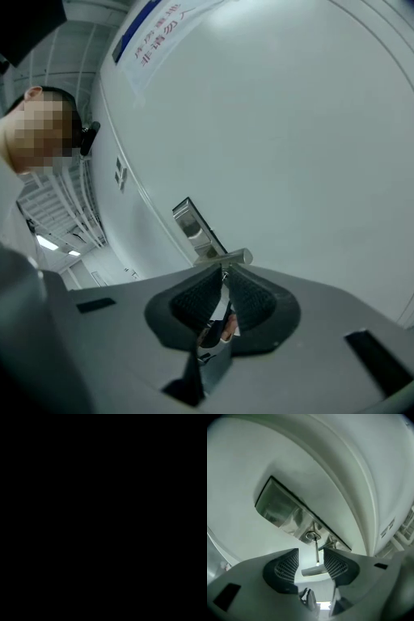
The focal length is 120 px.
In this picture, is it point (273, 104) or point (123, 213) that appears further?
point (123, 213)

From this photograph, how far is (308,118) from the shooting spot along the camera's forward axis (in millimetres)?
100

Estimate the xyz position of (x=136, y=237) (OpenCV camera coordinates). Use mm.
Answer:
(-472, 202, 769)

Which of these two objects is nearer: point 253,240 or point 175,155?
point 253,240

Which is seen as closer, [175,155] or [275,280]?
[275,280]

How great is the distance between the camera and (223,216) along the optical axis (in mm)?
237

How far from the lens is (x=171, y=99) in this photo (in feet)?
0.690

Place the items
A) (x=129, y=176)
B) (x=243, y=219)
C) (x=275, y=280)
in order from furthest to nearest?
1. (x=129, y=176)
2. (x=243, y=219)
3. (x=275, y=280)

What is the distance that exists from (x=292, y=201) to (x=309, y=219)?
0.128 feet

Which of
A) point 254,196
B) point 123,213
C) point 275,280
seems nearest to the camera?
point 275,280

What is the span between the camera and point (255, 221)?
199 mm

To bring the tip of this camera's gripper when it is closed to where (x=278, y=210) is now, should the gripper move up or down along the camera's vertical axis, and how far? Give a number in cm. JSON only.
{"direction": "up", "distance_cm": 4.5}

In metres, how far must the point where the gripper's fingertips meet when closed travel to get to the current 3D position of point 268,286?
0.056

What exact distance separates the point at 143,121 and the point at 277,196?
0.385 meters

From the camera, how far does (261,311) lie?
5.8cm

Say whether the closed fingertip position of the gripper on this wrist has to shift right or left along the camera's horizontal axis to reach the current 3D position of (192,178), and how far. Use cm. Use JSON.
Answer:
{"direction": "left", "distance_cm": 3.7}

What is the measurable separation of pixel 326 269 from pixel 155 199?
46.5 centimetres

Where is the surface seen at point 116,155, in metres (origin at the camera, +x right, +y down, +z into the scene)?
(-0.451, -0.248, 0.517)

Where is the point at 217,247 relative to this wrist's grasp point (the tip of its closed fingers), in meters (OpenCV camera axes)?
(0.016, 0.038, 0.157)

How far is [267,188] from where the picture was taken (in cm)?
16.7

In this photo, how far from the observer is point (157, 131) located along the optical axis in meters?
0.267

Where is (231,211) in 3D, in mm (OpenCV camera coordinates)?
(45, 8, 221)

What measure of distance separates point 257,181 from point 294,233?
10.4cm

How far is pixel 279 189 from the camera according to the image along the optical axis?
15.7 centimetres

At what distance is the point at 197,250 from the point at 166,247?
10.36 inches

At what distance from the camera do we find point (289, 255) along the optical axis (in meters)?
0.182

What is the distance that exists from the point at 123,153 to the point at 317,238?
0.653 m
